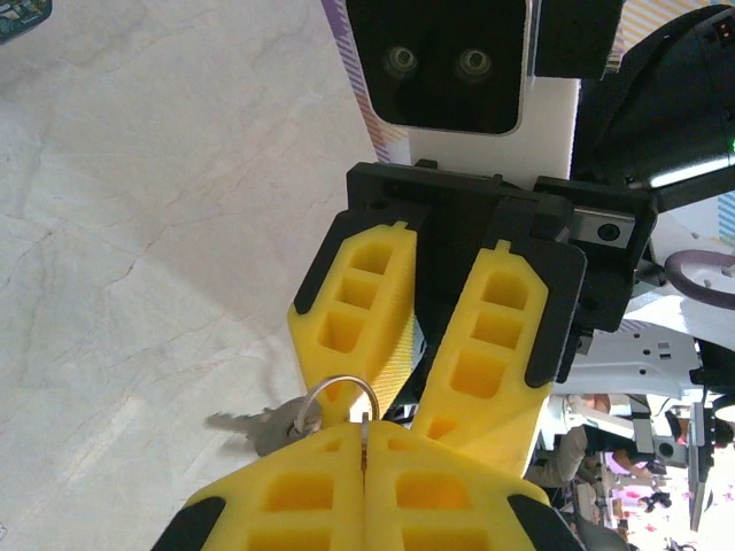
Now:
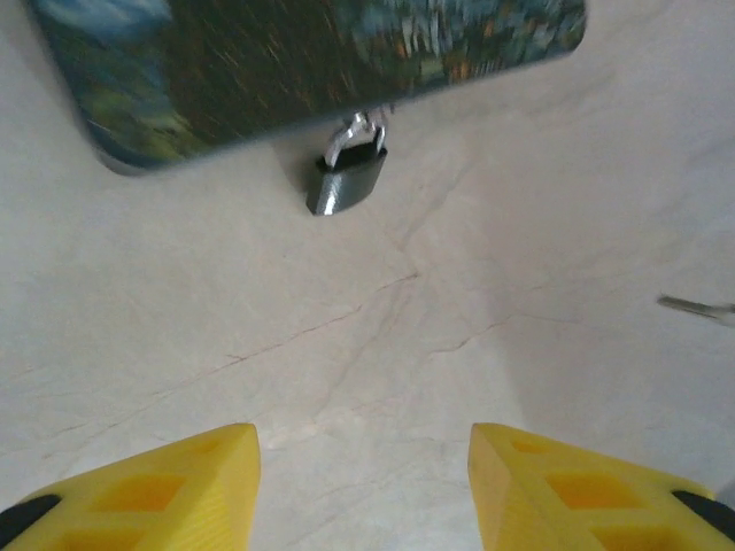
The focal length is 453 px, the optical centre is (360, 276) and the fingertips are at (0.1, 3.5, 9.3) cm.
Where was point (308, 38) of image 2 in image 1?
out of view
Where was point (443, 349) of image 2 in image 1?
[115, 279]
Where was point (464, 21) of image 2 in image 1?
out of view
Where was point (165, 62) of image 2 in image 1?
out of view
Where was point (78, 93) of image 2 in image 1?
out of view
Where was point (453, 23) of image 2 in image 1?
out of view
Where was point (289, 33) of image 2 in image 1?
out of view
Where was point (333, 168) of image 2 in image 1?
out of view
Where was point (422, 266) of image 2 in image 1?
[52, 224]
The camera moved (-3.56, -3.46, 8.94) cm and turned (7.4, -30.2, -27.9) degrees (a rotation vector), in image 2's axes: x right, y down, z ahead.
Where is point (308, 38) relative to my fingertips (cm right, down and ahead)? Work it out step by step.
Same point in image 1: out of view, so can't triangulate
Depth by eye ~ 11.4 cm
Right of the camera = (x - centre x) * depth / focal length = (308 - 360) * 11.4 / 453 = -1.3 cm
Down from the camera = (y - centre y) * depth / focal length = (38 - 276) * 11.4 / 453 = -6.0 cm
Offset = (right, down, depth) - fingertips = (-1.3, -6.0, 11.4) - (0.1, 3.5, 9.3) = (-1.4, -9.5, 2.1) cm
Between the fingers? no
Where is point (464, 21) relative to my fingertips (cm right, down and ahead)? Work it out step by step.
Same point in image 1: out of view, so can't triangulate
Depth by eye ~ 13.8 cm
Right of the camera = (x - centre x) * depth / focal length = (464 - 360) * 13.8 / 453 = 3.2 cm
Down from the camera = (y - centre y) * depth / focal length = (21 - 276) * 13.8 / 453 = -7.8 cm
Offset = (right, down, depth) - fingertips = (3.2, -7.8, 13.8) - (0.1, 3.5, 9.3) = (3.1, -11.3, 4.5) cm
Between the fingers? no
